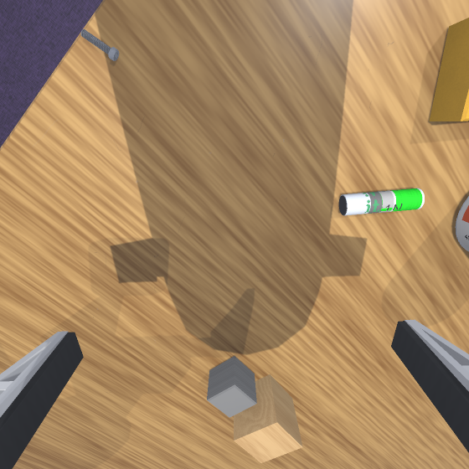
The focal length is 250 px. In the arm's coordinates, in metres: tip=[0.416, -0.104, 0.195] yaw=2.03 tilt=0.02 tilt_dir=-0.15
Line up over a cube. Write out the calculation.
Cube: pixel (268, 423)
Spot straight below the gripper: (234, 219)
Offset right in the image ≈ 0.024 m
Offset up in the image ≈ -0.167 m
Image right, in the arm's axes = (cos(yaw), sin(yaw)) = (cos(2.03), sin(2.03)) = (-0.443, 0.896)
Image up, in the arm's axes = (-sin(yaw), cos(yaw)) = (-0.896, -0.443)
Move = offset right × image right + offset up × image up = 0.024 × (-0.443, 0.896) + (-0.167) × (-0.896, -0.443) = (0.139, 0.095) m
Goal = tip + move = (0.416, -0.104) + (0.139, 0.095) = (0.555, -0.009) m
Length of the move = √(0.139² + 0.095²) = 0.168 m
Lined up already (within 0.02 m)? 0.168 ≥ 0.02, so no
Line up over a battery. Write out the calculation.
Battery: pixel (381, 202)
Spot straight below the gripper: (234, 219)
Offset right in the image ≈ 0.095 m
Offset up in the image ≈ 0.014 m
Image right, in the arm's axes = (cos(yaw), sin(yaw)) = (cos(2.03), sin(2.03)) = (-0.443, 0.896)
Image up, in the arm's axes = (-sin(yaw), cos(yaw)) = (-0.896, -0.443)
Move = offset right × image right + offset up × image up = 0.095 × (-0.443, 0.896) + 0.014 × (-0.896, -0.443) = (-0.055, 0.079) m
Goal = tip + move = (0.416, -0.104) + (-0.055, 0.079) = (0.361, -0.025) m
Length of the move = √((-0.055)² + 0.079²) = 0.096 m
Lined up already (within 0.02 m)? 0.096 ≥ 0.02, so no
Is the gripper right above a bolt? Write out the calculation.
Bolt: pixel (100, 45)
Spot straight below the gripper: (234, 219)
Offset right in the image ≈ -0.069 m
Offset up in the image ≈ 0.103 m
Image right, in the arm's axes = (cos(yaw), sin(yaw)) = (cos(2.03), sin(2.03)) = (-0.443, 0.896)
Image up, in the arm's axes = (-sin(yaw), cos(yaw)) = (-0.896, -0.443)
Move = offset right × image right + offset up × image up = -0.069 × (-0.443, 0.896) + 0.103 × (-0.896, -0.443) = (-0.062, -0.107) m
Goal = tip + move = (0.416, -0.104) + (-0.062, -0.107) = (0.354, -0.211) m
Length of the move = √((-0.062)² + (-0.107)²) = 0.124 m
Lined up (within 0.02 m)? 0.124 ≥ 0.02, so no
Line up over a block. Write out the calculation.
Block: pixel (231, 387)
Spot straight below the gripper: (234, 219)
Offset right in the image ≈ -0.007 m
Offset up in the image ≈ -0.137 m
Image right, in the arm's axes = (cos(yaw), sin(yaw)) = (cos(2.03), sin(2.03)) = (-0.443, 0.896)
Image up, in the arm's axes = (-sin(yaw), cos(yaw)) = (-0.896, -0.443)
Move = offset right × image right + offset up × image up = -0.007 × (-0.443, 0.896) + (-0.137) × (-0.896, -0.443) = (0.126, 0.054) m
Goal = tip + move = (0.416, -0.104) + (0.126, 0.054) = (0.542, -0.050) m
Length of the move = √(0.126² + 0.054²) = 0.137 m
Lined up already (within 0.02 m)? 0.137 ≥ 0.02, so no
